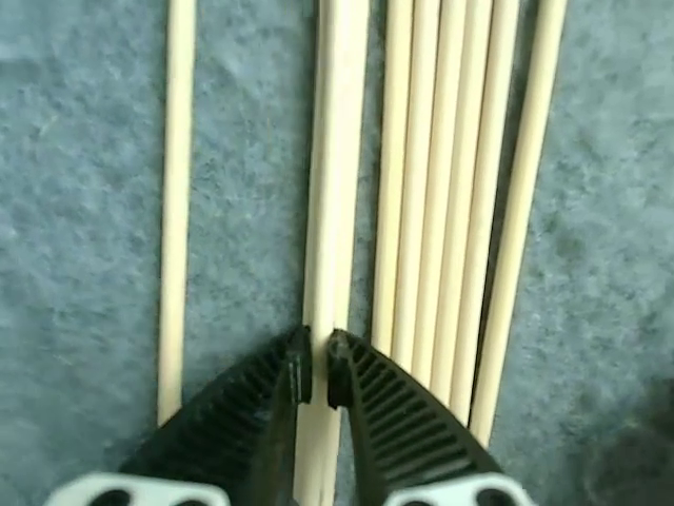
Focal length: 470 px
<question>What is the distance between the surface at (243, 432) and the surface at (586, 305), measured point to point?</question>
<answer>About 94 mm</answer>
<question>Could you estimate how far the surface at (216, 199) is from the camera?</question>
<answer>About 118 mm</answer>
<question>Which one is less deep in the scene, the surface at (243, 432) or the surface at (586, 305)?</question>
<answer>The surface at (243, 432)</answer>
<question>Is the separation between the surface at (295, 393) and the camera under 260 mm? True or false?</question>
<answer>True</answer>
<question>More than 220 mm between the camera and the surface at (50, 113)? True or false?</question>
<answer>False</answer>
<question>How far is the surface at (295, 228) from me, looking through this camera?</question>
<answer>About 121 mm</answer>
